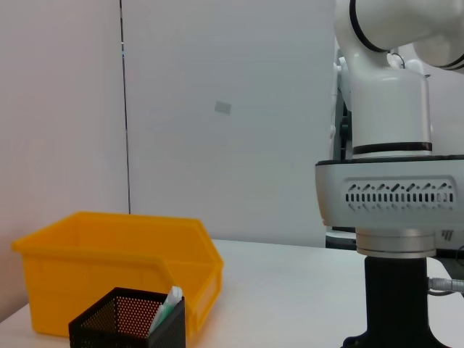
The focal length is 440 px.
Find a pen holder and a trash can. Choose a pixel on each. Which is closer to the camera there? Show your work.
Pen holder: pixel (130, 322), depth ≈ 41.6 cm
Trash can: pixel (116, 265), depth ≈ 48.1 cm
Compare the depths: 41.6 < 48.1
Closer to the camera: pen holder
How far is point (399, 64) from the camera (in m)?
2.178
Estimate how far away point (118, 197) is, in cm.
86.6
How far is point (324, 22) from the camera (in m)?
0.784
